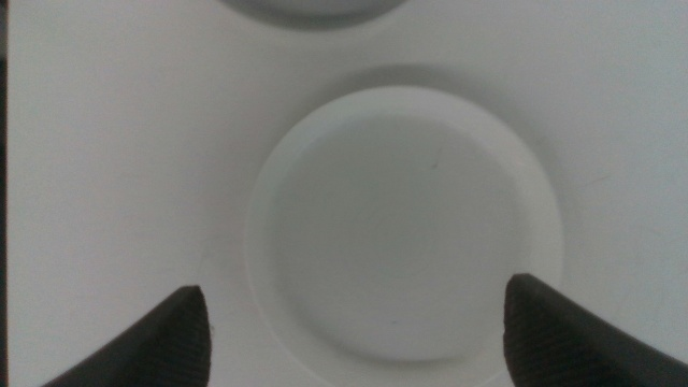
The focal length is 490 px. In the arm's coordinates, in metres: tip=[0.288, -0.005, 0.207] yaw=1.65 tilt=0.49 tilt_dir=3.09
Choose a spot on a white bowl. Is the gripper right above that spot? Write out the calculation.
White bowl: pixel (403, 219)
Where the gripper would land: (333, 281)
Error right in the image ≈ 0.045 m
Error up in the image ≈ 0.037 m
Image right, in the arm's axes = (cos(yaw), sin(yaw)) = (cos(1.65), sin(1.65)) = (-0.079, 0.997)
Image up, in the arm's axes = (-sin(yaw), cos(yaw)) = (-0.997, -0.079)
Move = error right · image right + error up · image up = 0.045 · (-0.079, 0.997) + 0.037 · (-0.997, -0.079) = (-0.040, 0.042) m
Target = tip + move = (0.288, -0.005) + (-0.040, 0.042) = (0.248, 0.037) m
Distance to move = √((-0.040)² + 0.042²) = 0.058 m
Lined up (within 0.02 m)? 0.058 ≥ 0.02, so no
